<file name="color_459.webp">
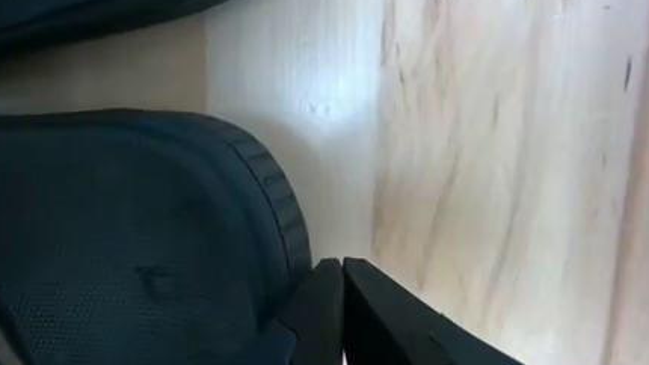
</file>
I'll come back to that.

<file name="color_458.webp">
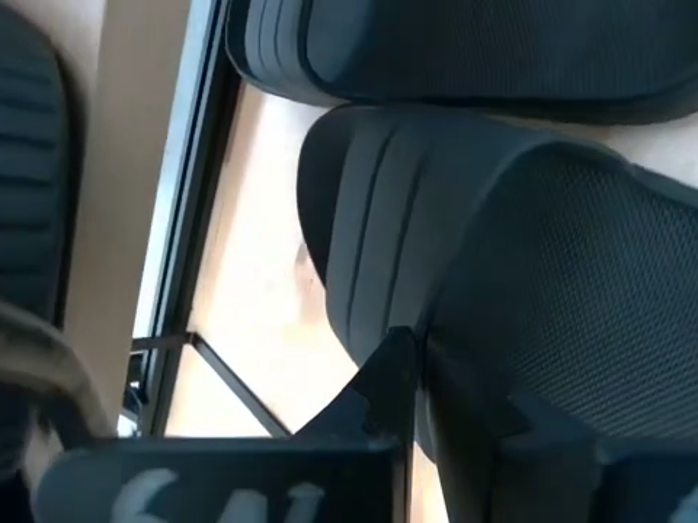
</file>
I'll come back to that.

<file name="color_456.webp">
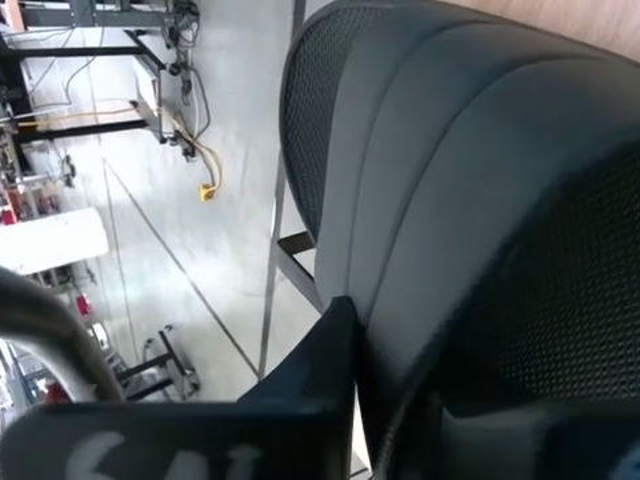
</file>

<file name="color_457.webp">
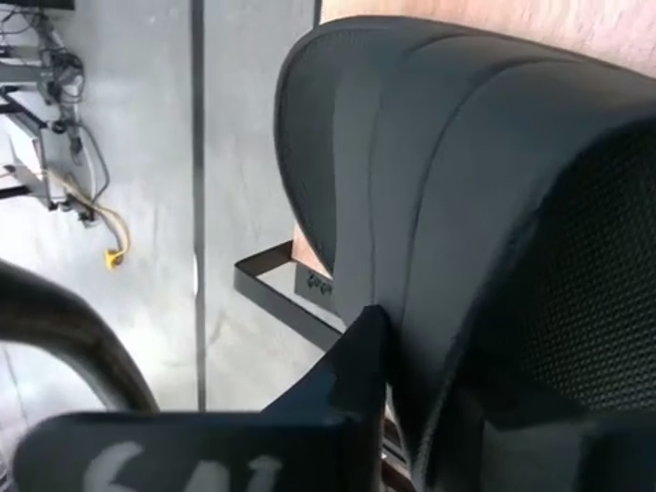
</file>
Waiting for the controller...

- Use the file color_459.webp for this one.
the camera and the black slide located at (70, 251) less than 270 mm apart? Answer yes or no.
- Yes
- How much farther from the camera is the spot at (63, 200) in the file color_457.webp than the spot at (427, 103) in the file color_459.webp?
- 2689 mm
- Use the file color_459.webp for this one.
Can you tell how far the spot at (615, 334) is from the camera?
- Around 110 mm
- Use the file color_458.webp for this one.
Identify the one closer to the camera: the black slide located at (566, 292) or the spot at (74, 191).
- The spot at (74, 191)
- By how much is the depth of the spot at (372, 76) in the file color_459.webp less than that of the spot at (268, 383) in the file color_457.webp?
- 2015 mm
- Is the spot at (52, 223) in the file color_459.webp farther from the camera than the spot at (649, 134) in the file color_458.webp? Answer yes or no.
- No
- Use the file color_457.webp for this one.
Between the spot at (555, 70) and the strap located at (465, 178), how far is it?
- Around 31 mm
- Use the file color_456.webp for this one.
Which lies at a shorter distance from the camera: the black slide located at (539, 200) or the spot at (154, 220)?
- The black slide located at (539, 200)
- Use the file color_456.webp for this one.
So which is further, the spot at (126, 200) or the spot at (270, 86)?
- The spot at (126, 200)
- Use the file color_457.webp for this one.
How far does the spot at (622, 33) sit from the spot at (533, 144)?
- Around 59 mm
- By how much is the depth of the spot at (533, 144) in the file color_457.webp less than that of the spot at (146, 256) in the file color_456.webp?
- 4595 mm
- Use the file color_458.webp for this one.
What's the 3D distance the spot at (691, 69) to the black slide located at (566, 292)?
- Around 66 mm
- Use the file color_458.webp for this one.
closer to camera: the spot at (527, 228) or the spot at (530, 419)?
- The spot at (530, 419)
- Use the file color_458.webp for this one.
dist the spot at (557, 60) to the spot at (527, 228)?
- Around 52 mm
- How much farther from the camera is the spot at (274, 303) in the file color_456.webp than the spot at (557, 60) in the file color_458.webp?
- 2485 mm
